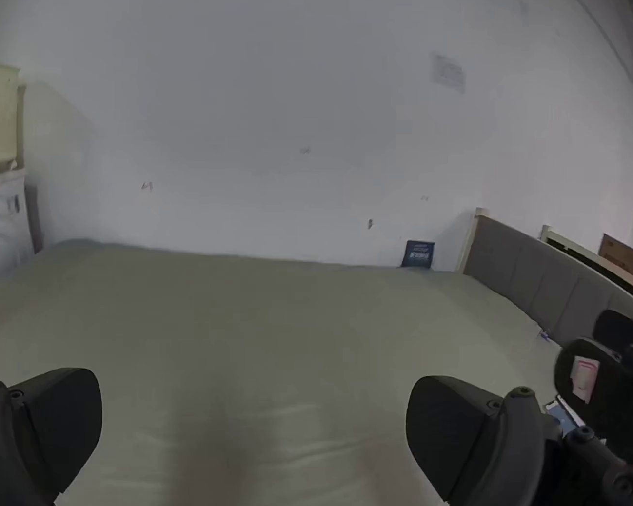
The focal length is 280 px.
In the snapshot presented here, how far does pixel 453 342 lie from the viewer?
2.483 feet

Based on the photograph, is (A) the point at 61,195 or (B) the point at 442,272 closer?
(A) the point at 61,195

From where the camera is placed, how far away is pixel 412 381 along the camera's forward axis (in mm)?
589

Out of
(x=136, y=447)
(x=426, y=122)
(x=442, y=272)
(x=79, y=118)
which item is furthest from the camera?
(x=442, y=272)

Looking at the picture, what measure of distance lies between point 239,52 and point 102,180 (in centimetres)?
78.0

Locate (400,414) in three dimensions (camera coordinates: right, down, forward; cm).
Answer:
(18.4, 32.3, 49.5)

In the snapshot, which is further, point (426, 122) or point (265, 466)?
point (426, 122)

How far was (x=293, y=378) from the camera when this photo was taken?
0.540 meters

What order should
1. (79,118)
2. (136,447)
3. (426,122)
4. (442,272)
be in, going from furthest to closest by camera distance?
(442,272) → (426,122) → (79,118) → (136,447)

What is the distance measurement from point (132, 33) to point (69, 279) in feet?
3.278

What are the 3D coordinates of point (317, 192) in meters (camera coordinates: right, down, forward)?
(0.009, -0.252, 1.138)

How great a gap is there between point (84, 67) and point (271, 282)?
1206 millimetres

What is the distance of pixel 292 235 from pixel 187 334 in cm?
68.3

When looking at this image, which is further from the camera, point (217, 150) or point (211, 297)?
point (217, 150)

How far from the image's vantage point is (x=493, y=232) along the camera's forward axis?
1182 mm

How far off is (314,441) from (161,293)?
58.9cm

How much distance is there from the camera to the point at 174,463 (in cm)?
29.7

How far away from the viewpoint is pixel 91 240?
94.2cm

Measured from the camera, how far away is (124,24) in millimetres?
666

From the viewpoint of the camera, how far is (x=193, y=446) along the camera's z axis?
0.336m

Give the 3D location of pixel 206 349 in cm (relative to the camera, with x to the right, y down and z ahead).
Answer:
(-23.6, 21.8, 55.3)

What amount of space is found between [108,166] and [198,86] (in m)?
0.507

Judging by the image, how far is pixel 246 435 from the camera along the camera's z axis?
38.6 centimetres
